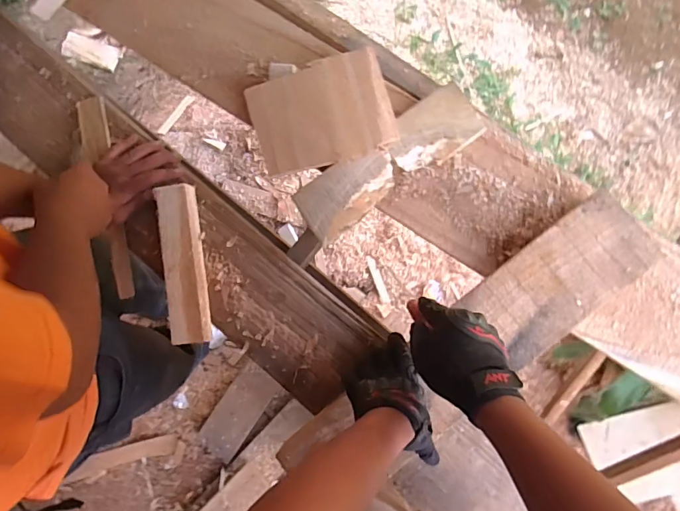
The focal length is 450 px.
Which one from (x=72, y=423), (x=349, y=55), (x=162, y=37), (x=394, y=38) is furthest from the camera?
(x=394, y=38)

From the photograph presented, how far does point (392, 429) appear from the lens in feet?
1.506

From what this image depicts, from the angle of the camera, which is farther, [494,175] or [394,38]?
[394,38]

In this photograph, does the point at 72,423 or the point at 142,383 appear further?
the point at 142,383

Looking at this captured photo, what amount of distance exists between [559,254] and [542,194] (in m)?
0.106

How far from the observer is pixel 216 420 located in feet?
4.176

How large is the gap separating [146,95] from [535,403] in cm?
161.1

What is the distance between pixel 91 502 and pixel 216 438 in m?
0.426

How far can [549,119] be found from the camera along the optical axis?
194.2 cm

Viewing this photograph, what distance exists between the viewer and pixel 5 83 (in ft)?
2.455

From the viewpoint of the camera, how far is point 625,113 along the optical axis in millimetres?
1977

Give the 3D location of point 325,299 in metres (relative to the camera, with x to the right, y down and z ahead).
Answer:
(-0.022, 0.067, 0.686)

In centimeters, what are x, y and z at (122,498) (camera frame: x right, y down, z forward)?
(-63.3, 70.7, 131.7)

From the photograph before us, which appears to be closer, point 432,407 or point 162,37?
point 432,407

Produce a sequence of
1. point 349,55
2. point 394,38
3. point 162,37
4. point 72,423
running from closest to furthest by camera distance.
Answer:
1. point 72,423
2. point 349,55
3. point 162,37
4. point 394,38

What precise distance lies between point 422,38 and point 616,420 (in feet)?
5.201

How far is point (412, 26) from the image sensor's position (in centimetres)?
190.8

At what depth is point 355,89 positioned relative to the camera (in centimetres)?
64.4

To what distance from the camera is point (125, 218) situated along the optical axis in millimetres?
694

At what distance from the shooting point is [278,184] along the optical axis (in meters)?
1.340

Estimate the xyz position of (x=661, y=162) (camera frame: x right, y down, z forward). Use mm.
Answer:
(1373, -395, 1927)

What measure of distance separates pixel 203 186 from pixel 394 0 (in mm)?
1624

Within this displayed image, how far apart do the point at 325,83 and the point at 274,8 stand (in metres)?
0.179
